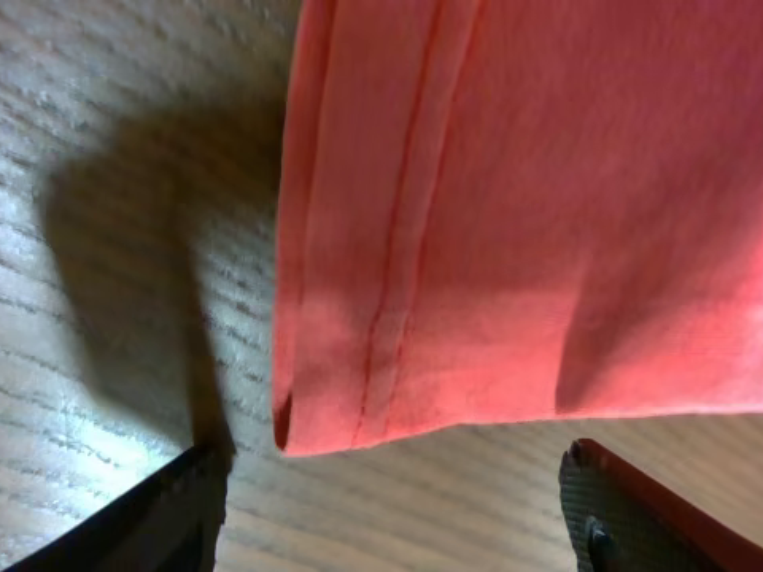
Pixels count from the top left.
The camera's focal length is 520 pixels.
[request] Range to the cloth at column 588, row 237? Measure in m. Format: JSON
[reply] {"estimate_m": 0.092}
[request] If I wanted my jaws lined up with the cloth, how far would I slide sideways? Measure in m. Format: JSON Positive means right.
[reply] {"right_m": 0.036}
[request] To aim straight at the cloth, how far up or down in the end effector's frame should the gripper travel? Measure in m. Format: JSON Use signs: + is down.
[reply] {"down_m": -0.040}
